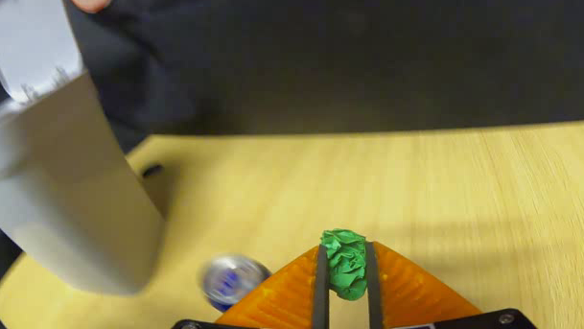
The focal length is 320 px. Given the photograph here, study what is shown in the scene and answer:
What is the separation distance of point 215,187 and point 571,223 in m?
0.567

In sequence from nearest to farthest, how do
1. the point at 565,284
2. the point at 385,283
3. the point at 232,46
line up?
the point at 385,283
the point at 565,284
the point at 232,46

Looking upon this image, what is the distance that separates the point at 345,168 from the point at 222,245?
0.784 feet

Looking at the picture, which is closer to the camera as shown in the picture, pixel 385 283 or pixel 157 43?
pixel 385 283

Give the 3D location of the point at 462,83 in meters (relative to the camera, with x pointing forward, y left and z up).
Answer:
(0.404, -0.258, 0.132)

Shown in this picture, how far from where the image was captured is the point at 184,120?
66.1 centimetres

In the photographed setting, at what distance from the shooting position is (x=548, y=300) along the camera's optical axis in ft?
0.705

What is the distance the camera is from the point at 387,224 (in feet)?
1.275

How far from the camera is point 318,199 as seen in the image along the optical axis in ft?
1.524

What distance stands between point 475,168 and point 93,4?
78.7 cm

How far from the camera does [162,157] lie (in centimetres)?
70.9

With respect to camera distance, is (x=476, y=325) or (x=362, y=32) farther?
(x=362, y=32)

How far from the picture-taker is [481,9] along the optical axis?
29.9 cm

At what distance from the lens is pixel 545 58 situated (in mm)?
319

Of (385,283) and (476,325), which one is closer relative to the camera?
(476,325)

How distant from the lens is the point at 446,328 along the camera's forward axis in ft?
0.227

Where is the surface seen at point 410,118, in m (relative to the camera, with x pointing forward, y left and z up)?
(0.487, -0.199, 0.084)

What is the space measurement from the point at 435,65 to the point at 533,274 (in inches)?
13.84

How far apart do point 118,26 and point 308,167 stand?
1.603 feet

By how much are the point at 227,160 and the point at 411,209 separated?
14.69 inches

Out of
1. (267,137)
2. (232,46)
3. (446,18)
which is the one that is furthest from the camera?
(267,137)

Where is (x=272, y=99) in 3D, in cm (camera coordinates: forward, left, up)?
(53.3, 3.5, 12.8)

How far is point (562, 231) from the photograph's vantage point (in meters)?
0.270
